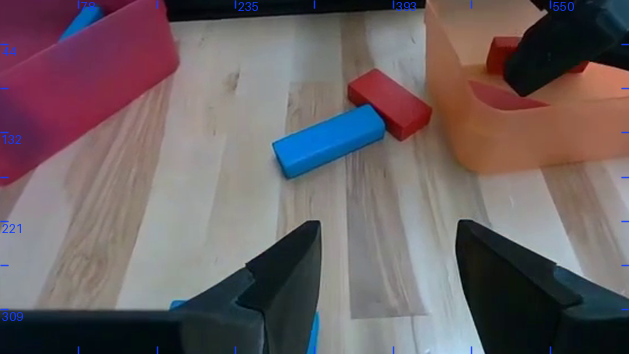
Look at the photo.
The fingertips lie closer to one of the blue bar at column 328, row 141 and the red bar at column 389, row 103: the blue bar.
